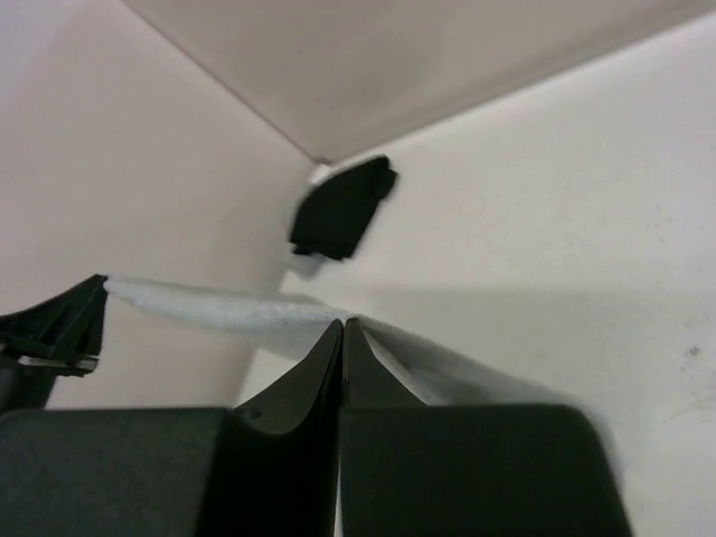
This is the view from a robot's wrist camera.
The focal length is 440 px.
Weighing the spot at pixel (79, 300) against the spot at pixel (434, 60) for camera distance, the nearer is the spot at pixel (79, 300).
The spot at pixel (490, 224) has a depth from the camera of 61.1 cm.
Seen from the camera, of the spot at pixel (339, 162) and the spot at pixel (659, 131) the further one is the spot at pixel (339, 162).
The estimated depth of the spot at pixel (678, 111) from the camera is 49.2 cm.
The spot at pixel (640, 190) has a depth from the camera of 48.1 cm.
